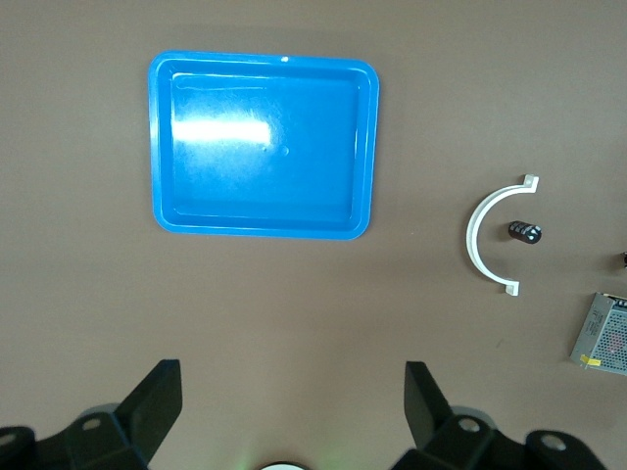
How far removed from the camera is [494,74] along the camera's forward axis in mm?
576

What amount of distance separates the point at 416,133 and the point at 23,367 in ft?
2.55

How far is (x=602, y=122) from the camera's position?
1.947ft

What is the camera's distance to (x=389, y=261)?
63.3cm

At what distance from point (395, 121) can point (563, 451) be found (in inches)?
21.70

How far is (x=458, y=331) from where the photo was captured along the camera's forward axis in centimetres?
66.2

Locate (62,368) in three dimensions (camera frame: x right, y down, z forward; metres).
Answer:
(-0.446, 0.227, 0.660)

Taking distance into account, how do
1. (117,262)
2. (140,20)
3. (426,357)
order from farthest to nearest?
(426,357) > (117,262) > (140,20)

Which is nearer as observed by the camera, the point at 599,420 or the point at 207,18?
the point at 207,18

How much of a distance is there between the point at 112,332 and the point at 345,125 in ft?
1.71

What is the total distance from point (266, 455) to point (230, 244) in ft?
1.34

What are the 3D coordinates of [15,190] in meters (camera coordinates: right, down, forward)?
(-0.477, -0.077, 0.595)

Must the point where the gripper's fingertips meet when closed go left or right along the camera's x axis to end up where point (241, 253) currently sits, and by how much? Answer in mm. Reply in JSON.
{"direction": "left", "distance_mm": 113}

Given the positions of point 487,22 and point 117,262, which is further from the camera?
point 117,262

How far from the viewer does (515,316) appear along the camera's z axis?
0.66 m

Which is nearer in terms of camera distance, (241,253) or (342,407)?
(241,253)

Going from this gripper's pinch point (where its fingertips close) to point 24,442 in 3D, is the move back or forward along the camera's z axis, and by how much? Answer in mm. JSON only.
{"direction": "back", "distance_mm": 68}

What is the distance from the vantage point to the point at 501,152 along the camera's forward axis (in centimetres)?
60.0

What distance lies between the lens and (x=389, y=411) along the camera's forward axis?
692 mm

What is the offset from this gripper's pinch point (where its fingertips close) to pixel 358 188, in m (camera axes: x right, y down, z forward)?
(0.075, -0.141, 0.426)

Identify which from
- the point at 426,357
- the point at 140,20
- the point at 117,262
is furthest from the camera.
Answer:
the point at 426,357

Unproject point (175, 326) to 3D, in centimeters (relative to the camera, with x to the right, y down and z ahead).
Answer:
(-24.1, 15.0, 64.8)

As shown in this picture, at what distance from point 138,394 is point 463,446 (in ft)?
0.32

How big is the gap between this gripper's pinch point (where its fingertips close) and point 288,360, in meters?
0.53

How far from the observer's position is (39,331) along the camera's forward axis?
25.37 inches

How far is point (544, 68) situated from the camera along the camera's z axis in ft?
1.89

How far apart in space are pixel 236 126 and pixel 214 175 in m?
0.08
